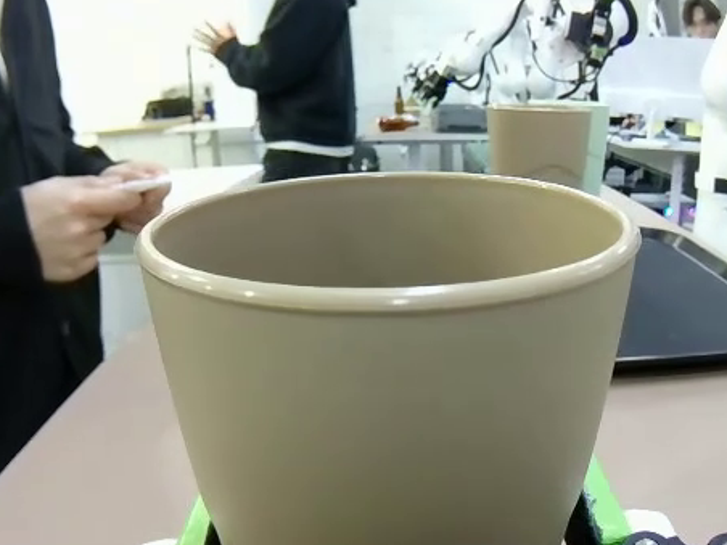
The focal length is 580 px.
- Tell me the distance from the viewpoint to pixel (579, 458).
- I'd say 0.085 m.
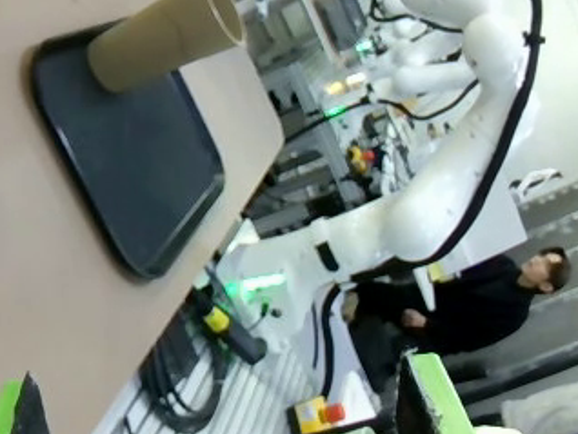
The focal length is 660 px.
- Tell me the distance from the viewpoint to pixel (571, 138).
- I'd say 5.455 m.
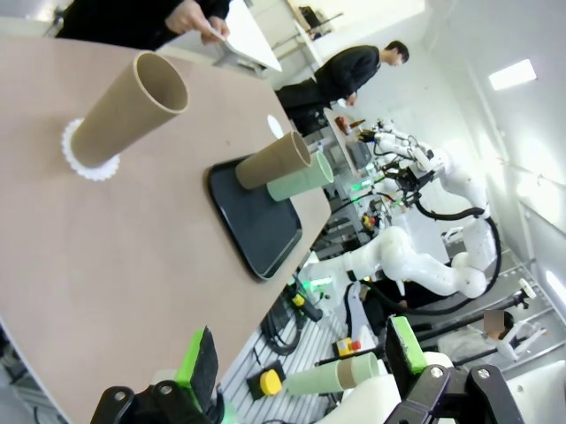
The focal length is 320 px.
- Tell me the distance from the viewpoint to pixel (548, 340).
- I'd say 2.227 m.
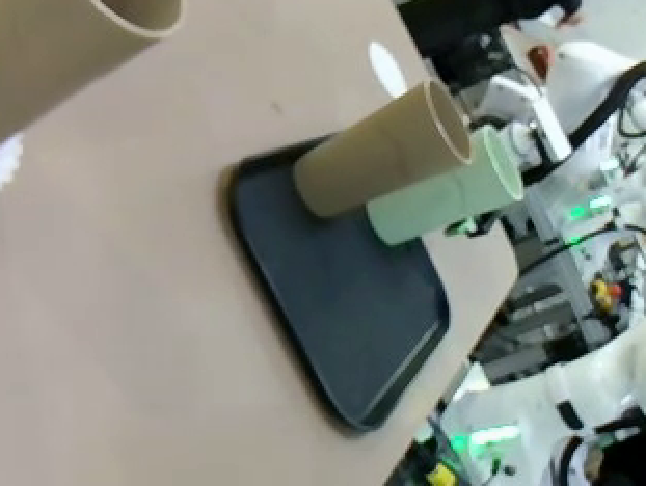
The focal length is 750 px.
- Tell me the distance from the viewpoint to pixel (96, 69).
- I'd say 0.350 m.
